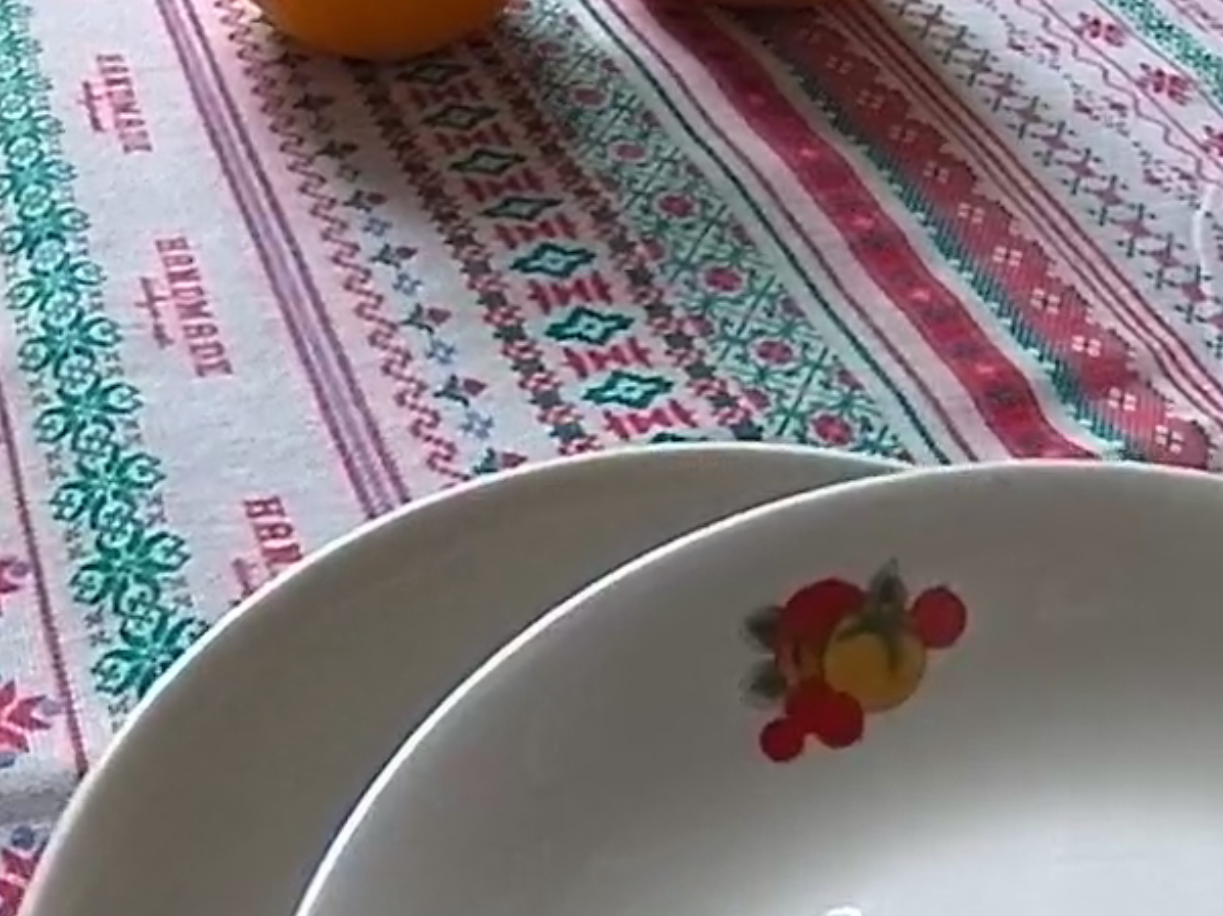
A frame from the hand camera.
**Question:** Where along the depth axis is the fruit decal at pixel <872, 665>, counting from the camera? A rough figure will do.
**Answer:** 0.17 m.

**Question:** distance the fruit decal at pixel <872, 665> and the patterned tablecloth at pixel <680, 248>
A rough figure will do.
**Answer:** 0.14 m.

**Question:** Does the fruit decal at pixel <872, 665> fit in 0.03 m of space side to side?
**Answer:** Yes.

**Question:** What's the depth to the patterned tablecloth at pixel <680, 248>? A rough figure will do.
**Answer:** 0.29 m.

